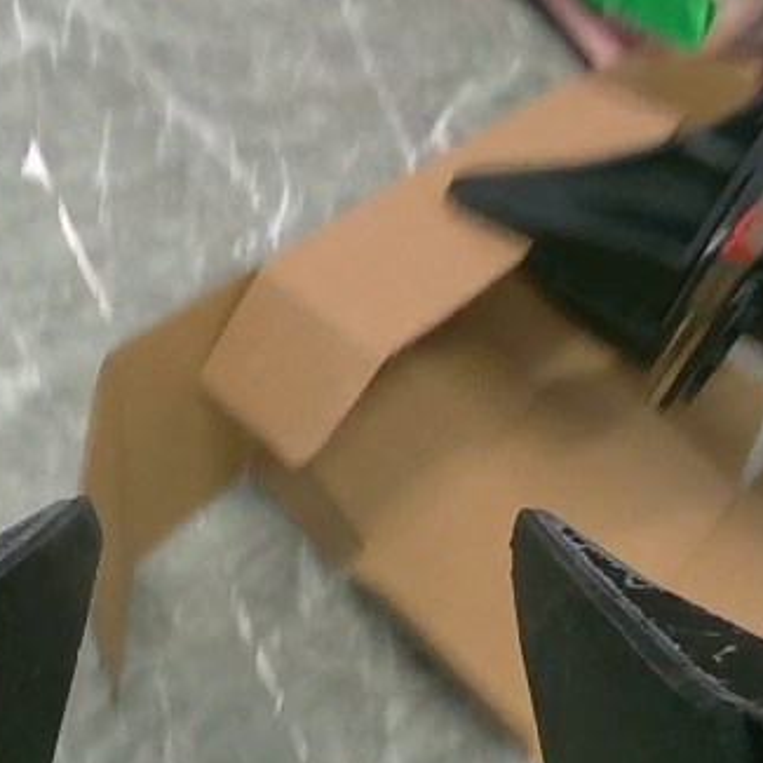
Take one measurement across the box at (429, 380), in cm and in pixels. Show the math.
Real size ≈ 18.1 cm
Opposite edges: (385, 189), (511, 728)
Apparent size = √((511 - 385)² + (728 - 189)²) = 554 px
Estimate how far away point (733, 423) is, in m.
0.426
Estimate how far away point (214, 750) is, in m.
0.269
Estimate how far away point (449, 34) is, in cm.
59.7
